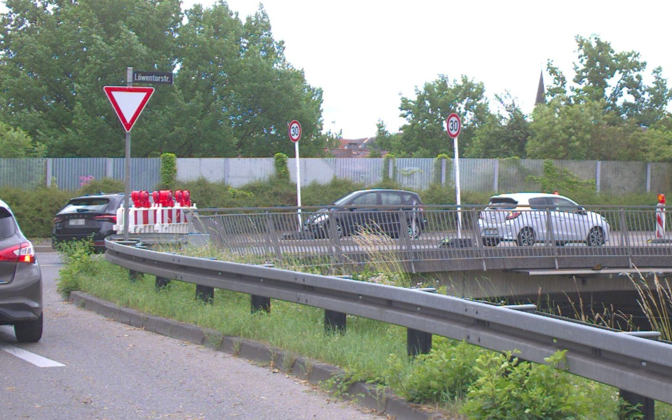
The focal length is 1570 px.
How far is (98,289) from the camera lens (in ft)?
70.3

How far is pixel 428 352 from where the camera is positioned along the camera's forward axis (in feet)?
41.8

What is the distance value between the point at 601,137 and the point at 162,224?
3191 centimetres

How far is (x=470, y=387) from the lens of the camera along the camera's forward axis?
409 inches

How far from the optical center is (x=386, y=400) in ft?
35.8

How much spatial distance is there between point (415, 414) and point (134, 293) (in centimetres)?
921

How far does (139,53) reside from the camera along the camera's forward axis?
71365 mm

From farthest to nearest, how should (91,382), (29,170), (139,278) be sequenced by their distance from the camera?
(29,170), (139,278), (91,382)

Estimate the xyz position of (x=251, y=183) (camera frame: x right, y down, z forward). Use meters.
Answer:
(-2.83, -0.88, 52.93)

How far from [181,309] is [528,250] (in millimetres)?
20311

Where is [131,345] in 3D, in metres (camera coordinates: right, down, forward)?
(-2.06, 1.35, 15.85)

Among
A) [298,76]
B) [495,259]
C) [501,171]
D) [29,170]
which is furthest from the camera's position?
[298,76]

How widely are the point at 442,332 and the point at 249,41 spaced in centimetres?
6351

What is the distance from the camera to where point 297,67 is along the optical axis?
73.8 meters

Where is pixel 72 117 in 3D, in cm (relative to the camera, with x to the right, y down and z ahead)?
(-1267, -440, 7615)

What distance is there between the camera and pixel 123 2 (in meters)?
76.0

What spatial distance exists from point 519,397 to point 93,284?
527 inches

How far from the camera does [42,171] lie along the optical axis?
167ft

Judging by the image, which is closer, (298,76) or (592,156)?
(592,156)

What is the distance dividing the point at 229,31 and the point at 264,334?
64410mm

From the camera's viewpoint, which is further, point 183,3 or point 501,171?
point 183,3

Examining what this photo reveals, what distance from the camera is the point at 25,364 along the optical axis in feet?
46.7

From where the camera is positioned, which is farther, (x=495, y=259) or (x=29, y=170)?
(x=29, y=170)
